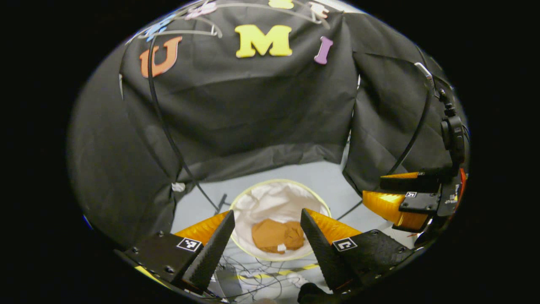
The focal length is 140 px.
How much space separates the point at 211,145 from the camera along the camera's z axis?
89.0cm

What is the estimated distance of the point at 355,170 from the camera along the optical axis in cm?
90.8

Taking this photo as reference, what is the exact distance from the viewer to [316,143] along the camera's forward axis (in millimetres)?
1072

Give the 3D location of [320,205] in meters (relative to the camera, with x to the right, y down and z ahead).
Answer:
(0.162, 0.198, 0.416)

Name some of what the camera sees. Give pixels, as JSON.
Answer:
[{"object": "bare wire hanger", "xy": [187, 33]}, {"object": "black cable", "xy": [164, 126]}, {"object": "crumpled brown garment", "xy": [276, 237]}, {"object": "round laundry hamper", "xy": [276, 181]}, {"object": "yellow-and-black tape strip", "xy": [274, 274]}]

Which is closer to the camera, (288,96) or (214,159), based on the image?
(288,96)

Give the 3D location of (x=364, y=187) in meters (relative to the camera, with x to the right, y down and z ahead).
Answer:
(0.674, 0.275, 0.807)

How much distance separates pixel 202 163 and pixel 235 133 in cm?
43.3

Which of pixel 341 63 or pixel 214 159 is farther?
pixel 214 159

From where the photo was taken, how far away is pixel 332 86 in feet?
2.525

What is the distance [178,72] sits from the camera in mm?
483

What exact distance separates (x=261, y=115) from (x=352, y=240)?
33.34 inches

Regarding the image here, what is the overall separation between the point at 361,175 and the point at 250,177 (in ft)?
2.945

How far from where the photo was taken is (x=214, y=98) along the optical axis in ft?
2.184

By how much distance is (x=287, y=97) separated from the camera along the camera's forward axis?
781 mm

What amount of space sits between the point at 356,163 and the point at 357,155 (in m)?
0.076

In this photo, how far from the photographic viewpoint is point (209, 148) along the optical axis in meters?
0.916

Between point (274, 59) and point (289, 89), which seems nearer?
point (274, 59)
